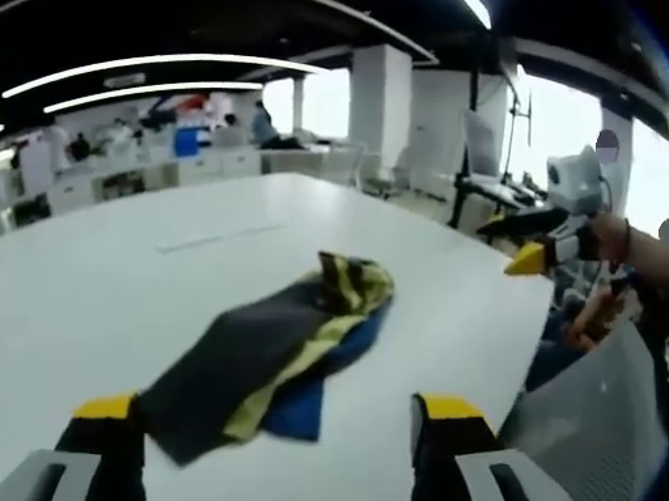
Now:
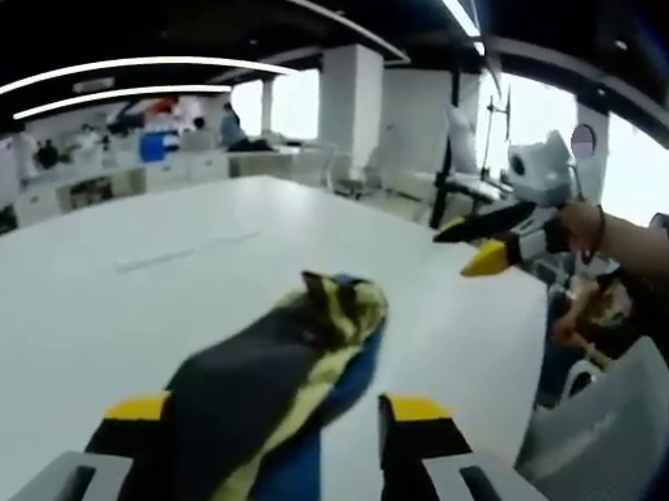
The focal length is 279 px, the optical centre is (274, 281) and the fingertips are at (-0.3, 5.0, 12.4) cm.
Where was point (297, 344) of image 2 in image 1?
[310, 307]
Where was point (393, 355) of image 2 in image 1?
[395, 328]
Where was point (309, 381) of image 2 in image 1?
[317, 336]
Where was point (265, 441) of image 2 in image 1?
[277, 375]
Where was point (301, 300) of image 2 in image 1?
[318, 277]
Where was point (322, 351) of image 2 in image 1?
[330, 315]
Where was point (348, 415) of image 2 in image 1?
[350, 369]
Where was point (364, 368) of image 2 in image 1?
[367, 333]
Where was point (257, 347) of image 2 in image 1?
[277, 307]
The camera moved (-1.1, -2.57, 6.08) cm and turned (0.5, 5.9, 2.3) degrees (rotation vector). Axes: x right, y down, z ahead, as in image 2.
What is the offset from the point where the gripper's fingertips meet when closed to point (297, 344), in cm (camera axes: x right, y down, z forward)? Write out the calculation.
In image 1: (310, 307)
Lens distortion: small
With the camera's turn undone = (310, 307) rotated by (-0.5, -5.9, -2.3) degrees = (282, 308)
Shift in y = 308 - 344 = -36 px
Pixels from centre = 308 - 281 = 27 px
Depth = (focal length × move down - pixels from centre × move ahead) / shift = (279 × (-2.57) - 27 × 6.08) / (-36) = (-717.03 - 164.16) / (-36) = -881.19 / (-36) = 24.5 cm
Right of the camera ≈ 2.1 cm
Down from the camera ≈ 5.7 cm
Offset = (right, down, depth) - fingertips = (2.1, 5.7, 24.5) - (-0.3, 5.0, 12.4) = (2.4, 0.7, 12.1) cm
If I closed now, would that point be between the fingertips? no
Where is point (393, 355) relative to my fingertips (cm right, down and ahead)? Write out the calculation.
In image 1: (395, 328)
Lens distortion: too large to triangulate
Estimated depth ≈ 27.9 cm
Right of the camera ≈ 13.0 cm
Down from the camera ≈ 8.1 cm
Offset = (right, down, depth) - fingertips = (13.0, 8.1, 27.9) - (-0.3, 5.0, 12.4) = (13.3, 3.1, 15.5) cm
If I closed now, would that point be between the fingertips? no
